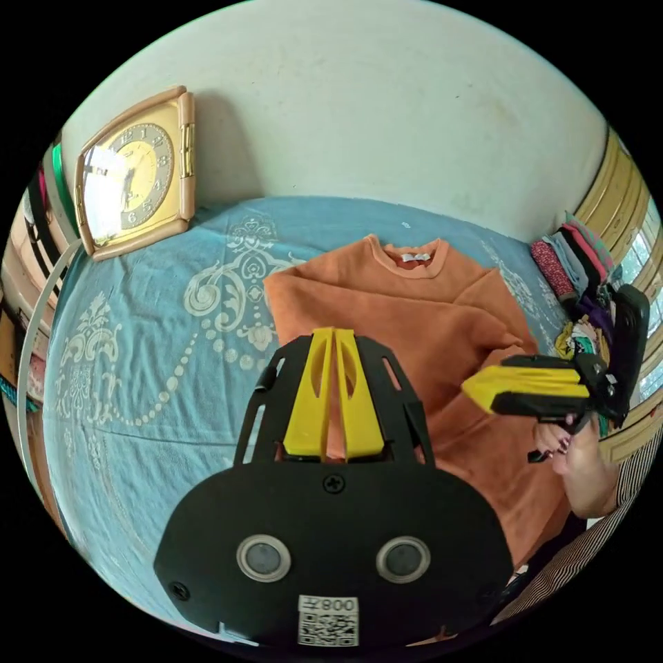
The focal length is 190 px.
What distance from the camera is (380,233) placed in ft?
1.369

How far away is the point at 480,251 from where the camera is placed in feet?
1.648

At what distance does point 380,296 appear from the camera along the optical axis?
309 mm

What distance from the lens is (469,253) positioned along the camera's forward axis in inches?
18.68

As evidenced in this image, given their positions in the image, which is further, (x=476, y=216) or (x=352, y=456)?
(x=476, y=216)

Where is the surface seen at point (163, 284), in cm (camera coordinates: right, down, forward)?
(-32.3, -9.9, 27.4)

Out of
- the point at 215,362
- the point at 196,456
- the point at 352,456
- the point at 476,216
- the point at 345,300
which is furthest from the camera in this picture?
the point at 476,216

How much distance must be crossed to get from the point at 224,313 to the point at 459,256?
528mm

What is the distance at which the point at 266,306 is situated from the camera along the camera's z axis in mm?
288

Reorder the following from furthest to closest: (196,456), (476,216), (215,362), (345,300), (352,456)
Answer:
1. (476,216)
2. (345,300)
3. (215,362)
4. (196,456)
5. (352,456)

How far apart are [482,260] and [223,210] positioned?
762mm

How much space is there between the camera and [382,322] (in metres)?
0.294

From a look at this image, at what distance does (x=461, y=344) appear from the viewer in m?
0.273

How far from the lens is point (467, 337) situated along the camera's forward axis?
0.907 feet

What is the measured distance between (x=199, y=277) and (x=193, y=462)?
29.8 cm

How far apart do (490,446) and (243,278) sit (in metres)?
0.503

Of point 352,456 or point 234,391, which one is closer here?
point 352,456

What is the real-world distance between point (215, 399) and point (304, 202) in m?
0.500

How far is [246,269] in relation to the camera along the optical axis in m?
0.314

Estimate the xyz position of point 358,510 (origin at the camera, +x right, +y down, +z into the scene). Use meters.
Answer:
(0.007, 0.047, 0.040)

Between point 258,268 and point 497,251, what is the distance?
0.845m

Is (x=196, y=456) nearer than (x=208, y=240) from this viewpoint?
Yes

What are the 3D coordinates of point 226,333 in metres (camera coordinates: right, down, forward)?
(-0.156, -0.005, 0.258)
